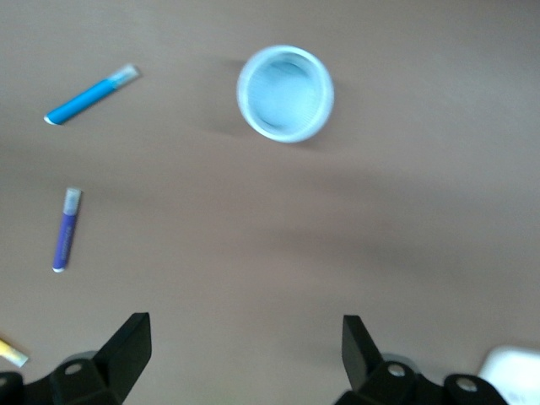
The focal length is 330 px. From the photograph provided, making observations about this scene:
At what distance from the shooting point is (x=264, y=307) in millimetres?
508

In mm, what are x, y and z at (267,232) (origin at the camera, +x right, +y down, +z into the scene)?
(-6, 41, 469)

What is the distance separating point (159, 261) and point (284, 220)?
0.20 metres

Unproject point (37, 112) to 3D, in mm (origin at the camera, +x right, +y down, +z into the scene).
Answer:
(-300, -117, 414)

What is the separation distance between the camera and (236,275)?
1.609 ft

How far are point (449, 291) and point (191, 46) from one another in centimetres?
50.7

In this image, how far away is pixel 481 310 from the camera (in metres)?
0.52

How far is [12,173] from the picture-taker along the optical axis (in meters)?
0.44

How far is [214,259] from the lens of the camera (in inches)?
18.95

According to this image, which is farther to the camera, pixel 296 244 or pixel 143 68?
pixel 296 244

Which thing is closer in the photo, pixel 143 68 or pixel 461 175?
pixel 143 68

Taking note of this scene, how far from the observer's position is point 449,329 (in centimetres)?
52.5

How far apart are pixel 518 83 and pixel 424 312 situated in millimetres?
348

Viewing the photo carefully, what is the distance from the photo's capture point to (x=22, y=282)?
19.35 inches

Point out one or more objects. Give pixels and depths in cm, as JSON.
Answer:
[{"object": "blue marker", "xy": [91, 94], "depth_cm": 39.6}, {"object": "purple marker", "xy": [67, 229], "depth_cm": 45.6}, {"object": "blue cup", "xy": [284, 93], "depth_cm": 40.3}]

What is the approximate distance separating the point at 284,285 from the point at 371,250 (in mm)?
140

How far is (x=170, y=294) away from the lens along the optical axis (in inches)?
19.67
